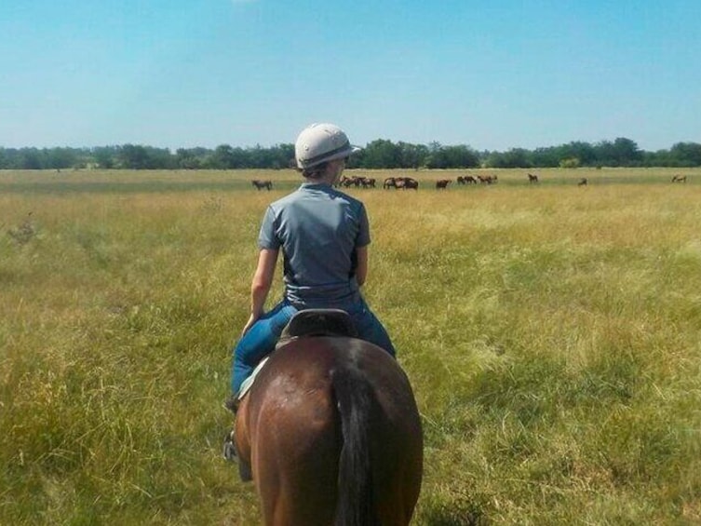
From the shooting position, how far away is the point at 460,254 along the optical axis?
496 inches

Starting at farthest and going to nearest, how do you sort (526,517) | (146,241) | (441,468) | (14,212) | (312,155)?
1. (14,212)
2. (146,241)
3. (441,468)
4. (526,517)
5. (312,155)

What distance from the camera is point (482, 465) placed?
464cm

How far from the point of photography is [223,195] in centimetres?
3194

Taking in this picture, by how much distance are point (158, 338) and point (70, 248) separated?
769 cm

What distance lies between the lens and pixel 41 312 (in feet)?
26.8

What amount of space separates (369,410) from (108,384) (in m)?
3.73

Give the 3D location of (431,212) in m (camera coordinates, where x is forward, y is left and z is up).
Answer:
(20.51, -2.21, 1.37)

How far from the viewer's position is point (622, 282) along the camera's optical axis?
9.25m

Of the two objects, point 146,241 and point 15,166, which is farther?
point 15,166

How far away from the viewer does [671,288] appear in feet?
29.2

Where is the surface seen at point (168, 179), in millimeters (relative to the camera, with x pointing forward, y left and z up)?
(60317, 14635, 6754)

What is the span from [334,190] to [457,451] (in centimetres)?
231

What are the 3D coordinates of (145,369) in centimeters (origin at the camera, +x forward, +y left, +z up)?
(632, 173, -90)

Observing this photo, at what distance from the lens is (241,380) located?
12.3 ft

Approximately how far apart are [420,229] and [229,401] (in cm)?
1153

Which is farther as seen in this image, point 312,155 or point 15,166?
point 15,166

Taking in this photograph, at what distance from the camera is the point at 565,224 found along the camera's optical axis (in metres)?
16.2

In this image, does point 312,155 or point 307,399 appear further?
point 312,155

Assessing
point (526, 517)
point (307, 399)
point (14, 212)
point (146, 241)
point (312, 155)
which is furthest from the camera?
point (14, 212)

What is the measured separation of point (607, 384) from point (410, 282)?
4555 mm

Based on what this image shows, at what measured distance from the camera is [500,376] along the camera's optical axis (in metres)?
6.06

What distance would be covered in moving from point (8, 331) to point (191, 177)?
61.1 meters
